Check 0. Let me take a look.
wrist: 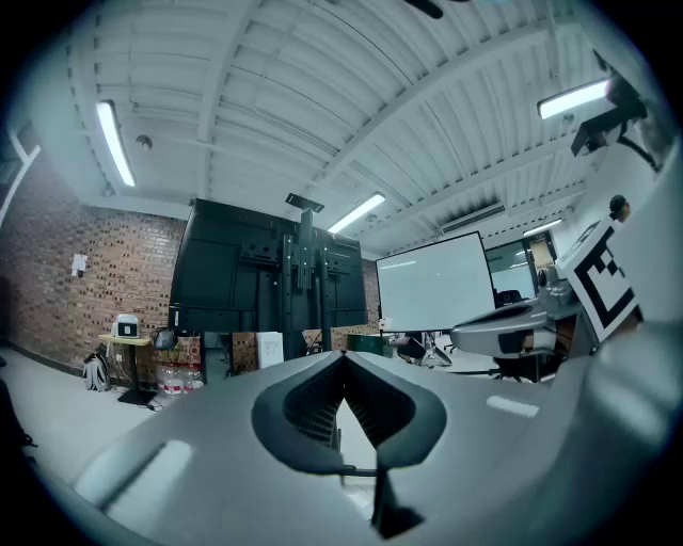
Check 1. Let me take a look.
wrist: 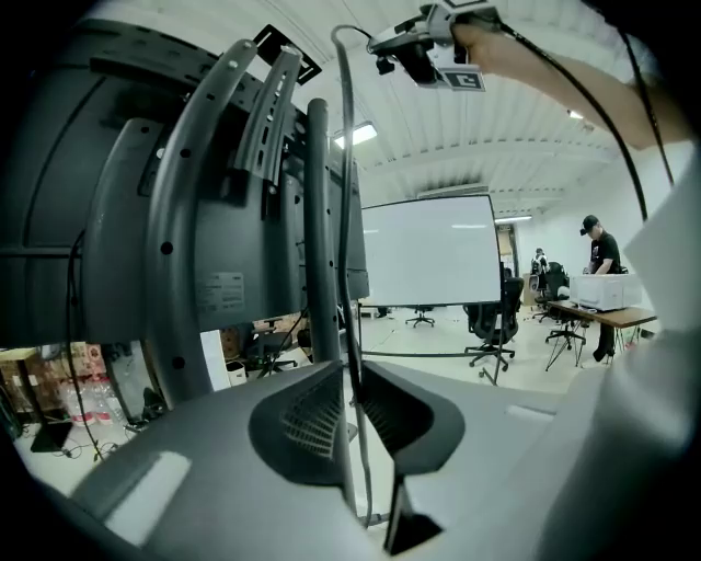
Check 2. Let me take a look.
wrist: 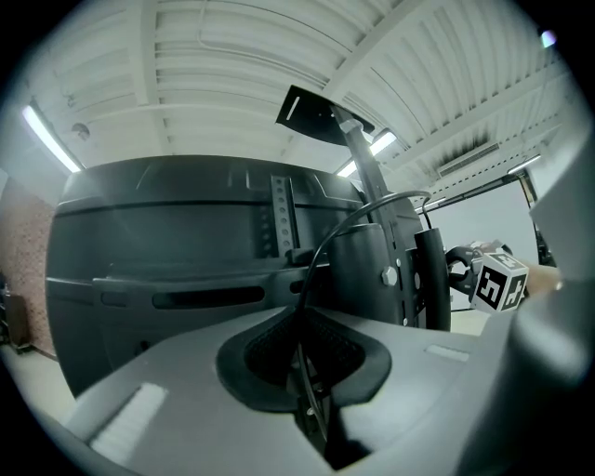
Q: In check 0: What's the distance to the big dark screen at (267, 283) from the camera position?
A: Around 0.77 m.
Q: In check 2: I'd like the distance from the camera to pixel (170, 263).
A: Looks like 0.14 m.
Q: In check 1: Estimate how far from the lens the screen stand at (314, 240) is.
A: Close to 0.26 m.
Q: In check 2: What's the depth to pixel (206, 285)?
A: The depth is 0.09 m.
